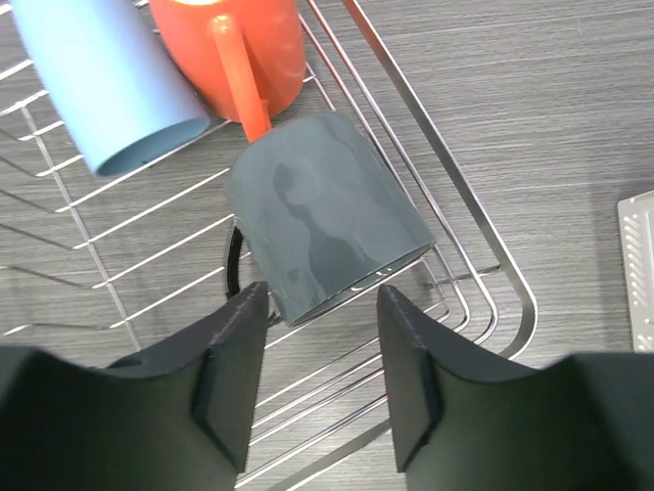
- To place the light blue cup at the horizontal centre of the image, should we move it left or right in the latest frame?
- right
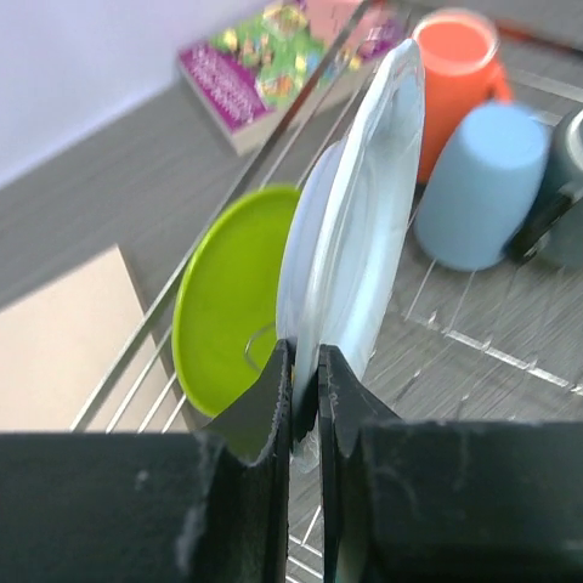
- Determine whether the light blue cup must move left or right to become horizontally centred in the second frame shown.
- left
